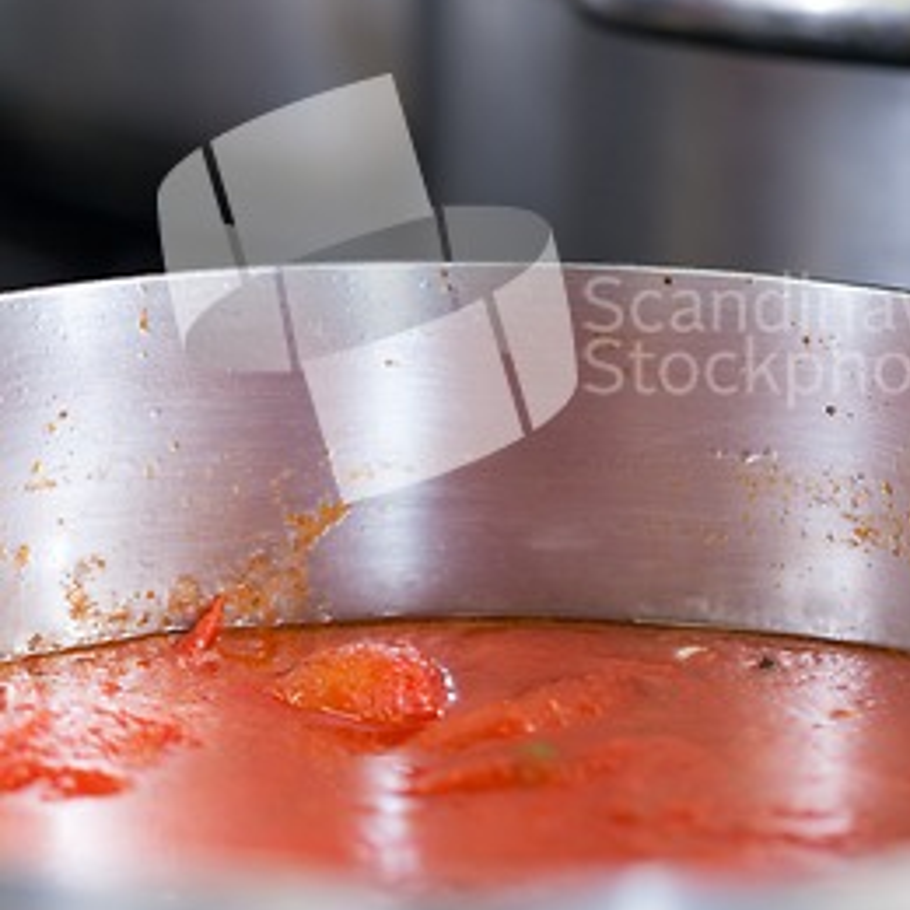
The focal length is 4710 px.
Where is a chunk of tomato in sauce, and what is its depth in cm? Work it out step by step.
Position in the image: (369, 684)
Opposite edges: (281, 680), (449, 691)
Size in pixels = √((449 - 281)² + (691 - 680)²) = 168 px
Physical size ≈ 4.5 cm
Depth = focal length · physical size / size in pixels = 4710 · 4.5 / 168 = 126.2 cm
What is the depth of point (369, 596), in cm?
134.0
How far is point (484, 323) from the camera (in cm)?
131.1
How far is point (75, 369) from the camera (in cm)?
128.5
